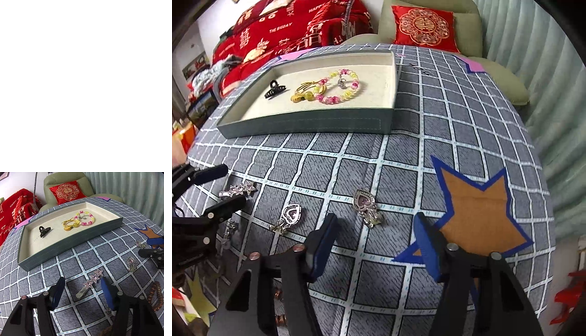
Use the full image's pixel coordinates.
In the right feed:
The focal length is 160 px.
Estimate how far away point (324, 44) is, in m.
0.632
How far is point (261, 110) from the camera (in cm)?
20.7
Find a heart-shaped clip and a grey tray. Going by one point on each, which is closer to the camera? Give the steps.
Heart-shaped clip: pixel (366, 206), depth ~ 12.9 cm
Grey tray: pixel (306, 121), depth ~ 15.6 cm
Depths: 12.9 < 15.6
Closer to the camera: heart-shaped clip
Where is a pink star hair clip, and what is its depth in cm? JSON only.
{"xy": [238, 190], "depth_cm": 13.7}
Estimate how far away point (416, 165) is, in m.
0.150
